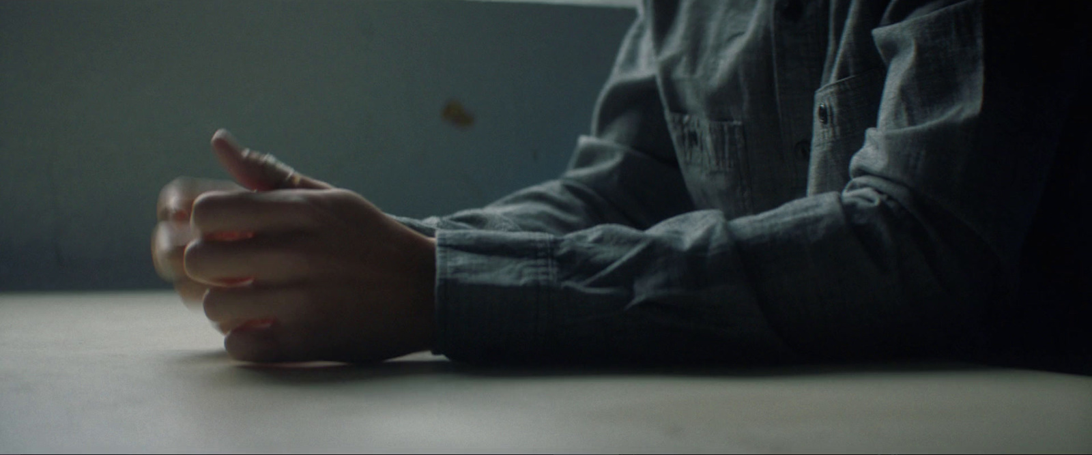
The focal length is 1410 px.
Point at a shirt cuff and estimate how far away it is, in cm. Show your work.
Pixel: (493, 294)
Opposite edges: (478, 361), (506, 232)
Size in pixels = sqrt((506 - 478)^2 + (361 - 232)^2) = 132 px
Real size: about 7.5 cm
Distance from the camera = focal length * real size / size in pixels = 1410 * 7.5 / 132 = 80.1 cm
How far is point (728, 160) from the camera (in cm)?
110.5
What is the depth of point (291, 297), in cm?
79.4
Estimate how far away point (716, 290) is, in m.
0.806
